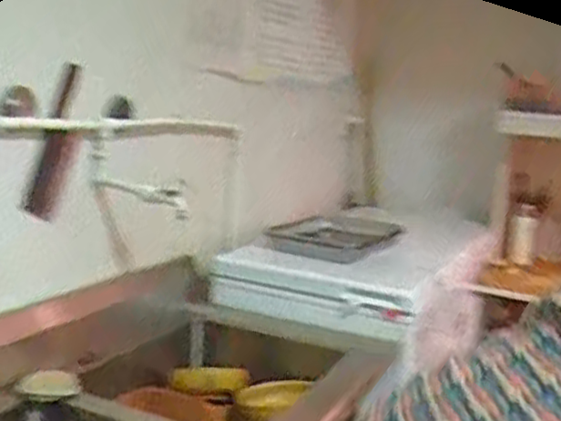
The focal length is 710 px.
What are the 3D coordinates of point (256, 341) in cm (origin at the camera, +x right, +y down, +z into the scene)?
(-5.9, 31.7, 172.8)

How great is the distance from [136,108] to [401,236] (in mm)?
958

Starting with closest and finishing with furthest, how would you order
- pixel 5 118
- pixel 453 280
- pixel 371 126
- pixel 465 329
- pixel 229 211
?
pixel 5 118
pixel 229 211
pixel 465 329
pixel 453 280
pixel 371 126

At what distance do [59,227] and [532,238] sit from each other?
1746 mm

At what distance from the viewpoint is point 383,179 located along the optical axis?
2.899 meters

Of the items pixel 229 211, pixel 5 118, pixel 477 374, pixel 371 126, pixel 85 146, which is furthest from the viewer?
pixel 371 126

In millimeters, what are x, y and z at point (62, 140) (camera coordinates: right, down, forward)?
(-433, -138, 1398)

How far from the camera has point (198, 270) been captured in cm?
188.6

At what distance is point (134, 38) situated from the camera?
5.646 ft

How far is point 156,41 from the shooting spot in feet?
5.667

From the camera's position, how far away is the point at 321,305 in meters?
1.812

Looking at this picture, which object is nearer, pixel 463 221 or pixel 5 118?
pixel 5 118

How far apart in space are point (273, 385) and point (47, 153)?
73.8 cm

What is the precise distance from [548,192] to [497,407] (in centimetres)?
235.4

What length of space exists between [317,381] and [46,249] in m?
0.654

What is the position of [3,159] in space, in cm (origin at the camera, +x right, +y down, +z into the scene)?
(-51.6, -9.6, 130.7)

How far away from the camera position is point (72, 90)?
1.377m

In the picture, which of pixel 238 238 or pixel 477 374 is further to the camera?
pixel 238 238

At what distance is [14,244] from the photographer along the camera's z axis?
1372 millimetres

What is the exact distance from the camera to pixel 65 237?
58.47 inches

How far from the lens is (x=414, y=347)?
1.717 meters

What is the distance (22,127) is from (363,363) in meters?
0.838

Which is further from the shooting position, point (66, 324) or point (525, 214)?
point (525, 214)
